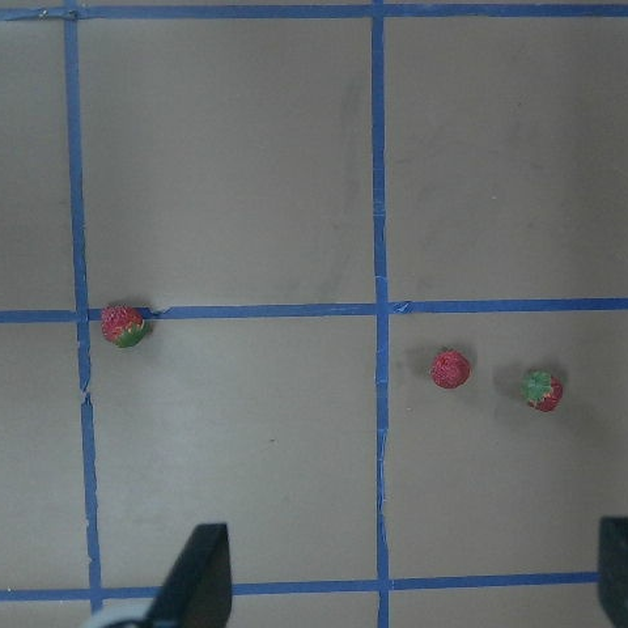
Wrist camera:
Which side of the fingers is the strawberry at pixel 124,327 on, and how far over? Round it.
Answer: 20 centimetres left
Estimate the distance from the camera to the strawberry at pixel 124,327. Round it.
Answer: 47 centimetres
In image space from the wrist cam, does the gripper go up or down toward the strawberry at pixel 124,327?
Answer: Up
